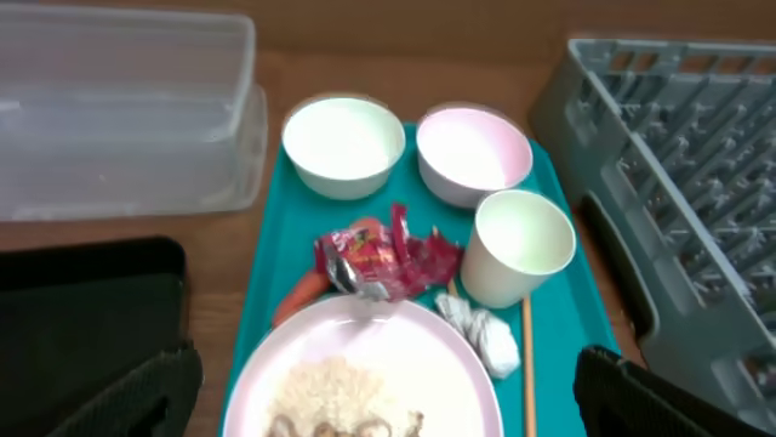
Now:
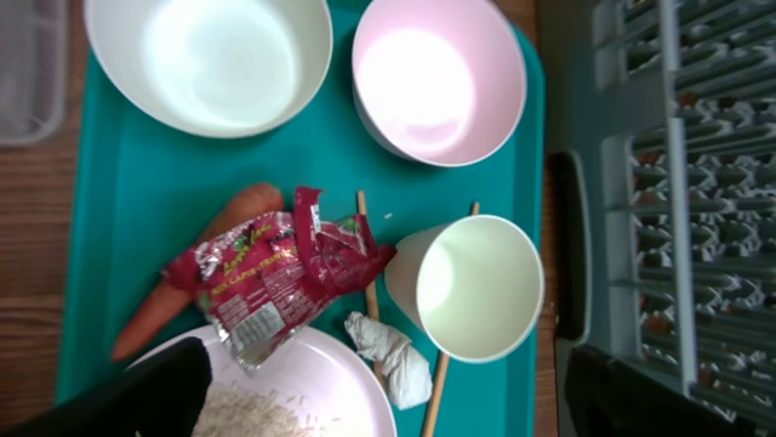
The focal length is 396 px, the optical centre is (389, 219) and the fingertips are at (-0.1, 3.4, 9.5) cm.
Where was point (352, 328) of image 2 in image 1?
[440, 304]
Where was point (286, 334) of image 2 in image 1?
[392, 301]
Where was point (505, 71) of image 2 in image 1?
[513, 141]
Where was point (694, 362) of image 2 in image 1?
[740, 279]
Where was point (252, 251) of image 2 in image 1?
[366, 246]
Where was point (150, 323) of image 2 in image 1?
[299, 296]
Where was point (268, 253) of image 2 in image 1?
[376, 252]
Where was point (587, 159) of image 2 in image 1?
[597, 189]
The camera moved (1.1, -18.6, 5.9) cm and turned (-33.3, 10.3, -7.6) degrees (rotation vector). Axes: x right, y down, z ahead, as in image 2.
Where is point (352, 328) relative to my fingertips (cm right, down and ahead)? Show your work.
Match in image 1: (440, 304)
Lens distortion: small
With the camera's turn undone = (440, 304) rotated by (33.3, -10.3, 7.6) degrees = (371, 67)
Disparity in y = 67 - 328 = -261 px
Pixels from centre = 67 - 219 = -152 px
Depth = (focal length * move down - pixels from centre * move ahead) / disparity = (396 * (-18.6) - (-152) * 5.9) / (-261) = (-7365.6 - (-896.8)) / (-261) = -6468.8 / (-261) = 24.8 cm
Right of the camera = (x - centre x) * depth / focal length = (352 - 389) * 24.8 / 396 = -2.3 cm
Down from the camera = (y - centre y) * depth / focal length = (328 - 219) * 24.8 / 396 = 6.8 cm
From the fingertips = (right, down, depth) - fingertips = (-2.3, 6.8, 24.8) - (-0.1, 3.4, 9.5) = (-2.2, 3.4, 15.3) cm
Between the fingers? no
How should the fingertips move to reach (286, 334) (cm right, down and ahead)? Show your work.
Match in image 1: (392, 301)
Lens distortion: small
With the camera's turn undone = (392, 301) rotated by (33.3, -10.3, 7.6) degrees = (321, 56)
Disparity in y = 56 - 334 = -278 px
Pixels from centre = 56 - 219 = -163 px
Depth = (focal length * move down - pixels from centre * move ahead) / disparity = (396 * (-18.6) - (-163) * 5.9) / (-278) = (-7365.6 - (-961.7)) / (-278) = -6403.9 / (-278) = 23.0 cm
Right of the camera = (x - centre x) * depth / focal length = (286 - 389) * 23.0 / 396 = -6.0 cm
Down from the camera = (y - centre y) * depth / focal length = (334 - 219) * 23.0 / 396 = 6.7 cm
From the fingertips = (right, down, depth) - fingertips = (-6.0, 6.7, 23.0) - (-0.1, 3.4, 9.5) = (-5.9, 3.3, 13.5) cm
Between the fingers? no
